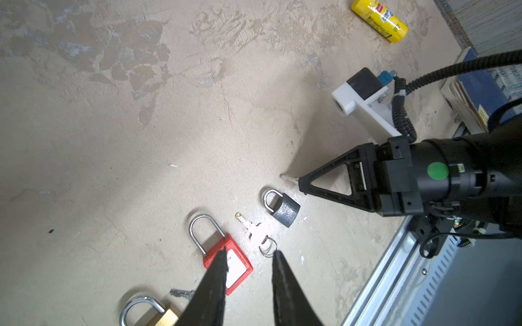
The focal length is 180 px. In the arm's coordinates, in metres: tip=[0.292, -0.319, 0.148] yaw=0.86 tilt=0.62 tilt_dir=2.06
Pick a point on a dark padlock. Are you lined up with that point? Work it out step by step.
Dark padlock: pixel (285, 209)
Where the gripper would land if it went straight down: (221, 214)
Gap right in the picture: about 0.080 m
Gap up in the picture: about 0.003 m
Picture right, in the arm's axes = (cos(yaw), sin(yaw)) = (cos(0.86), sin(0.86)) = (0.652, 0.758)
Picture up, in the arm's axes = (-sin(yaw), cos(yaw)) = (-0.758, 0.652)
Move = gap right * picture right + gap up * picture up = 0.080 * (0.652, 0.758) + 0.003 * (-0.758, 0.652) = (0.050, 0.063) m
Target = tip + move = (0.292, -0.319) + (0.050, 0.063) = (0.342, -0.256) m
Length of the move = sqrt(0.050^2 + 0.063^2) = 0.080 m
Lined up (within 0.02 m)? 0.080 >= 0.02, so no
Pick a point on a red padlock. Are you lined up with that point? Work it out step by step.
Red padlock: pixel (240, 266)
Where the gripper would land if it went straight down: (221, 214)
Gap right in the picture: about 0.020 m
Gap up in the picture: about -0.051 m
Picture right, in the arm's axes = (cos(yaw), sin(yaw)) = (cos(0.86), sin(0.86)) = (0.652, 0.758)
Picture up, in the arm's axes = (-sin(yaw), cos(yaw)) = (-0.758, 0.652)
Move = gap right * picture right + gap up * picture up = 0.020 * (0.652, 0.758) + (-0.051) * (-0.758, 0.652) = (0.052, -0.018) m
Target = tip + move = (0.292, -0.319) + (0.052, -0.018) = (0.344, -0.337) m
Length of the move = sqrt(0.052^2 + (-0.018)^2) = 0.055 m
Lined up (within 0.02 m)? 0.055 >= 0.02, so no
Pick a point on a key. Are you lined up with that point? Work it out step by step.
Key: pixel (260, 231)
Where the gripper would land if it went straight down: (221, 214)
Gap right in the picture: about 0.049 m
Gap up in the picture: about -0.022 m
Picture right, in the arm's axes = (cos(yaw), sin(yaw)) = (cos(0.86), sin(0.86)) = (0.652, 0.758)
Picture up, in the arm's axes = (-sin(yaw), cos(yaw)) = (-0.758, 0.652)
Move = gap right * picture right + gap up * picture up = 0.049 * (0.652, 0.758) + (-0.022) * (-0.758, 0.652) = (0.049, 0.023) m
Target = tip + move = (0.292, -0.319) + (0.049, 0.023) = (0.341, -0.296) m
Length of the move = sqrt(0.049^2 + 0.023^2) = 0.054 m
Lined up (within 0.02 m)? 0.054 >= 0.02, so no
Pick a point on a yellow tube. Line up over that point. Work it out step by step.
Yellow tube: pixel (379, 12)
Where the gripper would land if it went straight down: (221, 214)
Gap right in the picture: about 0.239 m
Gap up in the picture: about 0.281 m
Picture right, in the arm's axes = (cos(yaw), sin(yaw)) = (cos(0.86), sin(0.86)) = (0.652, 0.758)
Picture up, in the arm's axes = (-sin(yaw), cos(yaw)) = (-0.758, 0.652)
Move = gap right * picture right + gap up * picture up = 0.239 * (0.652, 0.758) + 0.281 * (-0.758, 0.652) = (-0.057, 0.364) m
Target = tip + move = (0.292, -0.319) + (-0.057, 0.364) = (0.235, 0.045) m
Length of the move = sqrt((-0.057)^2 + 0.364^2) = 0.368 m
Lined up before the move (within 0.02 m)? 0.368 >= 0.02, so no
